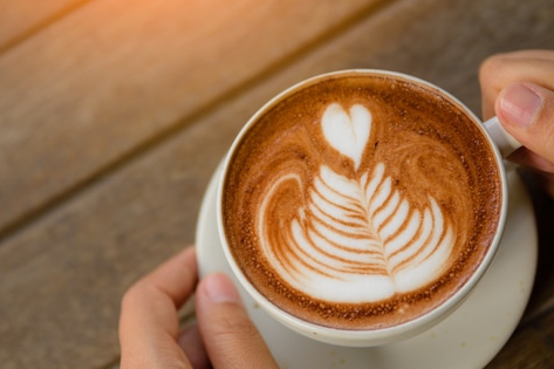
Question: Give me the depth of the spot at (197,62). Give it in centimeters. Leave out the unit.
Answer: 44.6

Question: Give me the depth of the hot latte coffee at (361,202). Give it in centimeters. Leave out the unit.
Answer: 35.9

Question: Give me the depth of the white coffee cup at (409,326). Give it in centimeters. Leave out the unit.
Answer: 33.7

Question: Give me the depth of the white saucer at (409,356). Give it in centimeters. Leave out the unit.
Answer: 37.3

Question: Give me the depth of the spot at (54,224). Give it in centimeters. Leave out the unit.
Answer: 43.8

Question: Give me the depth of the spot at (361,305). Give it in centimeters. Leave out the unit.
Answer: 34.9

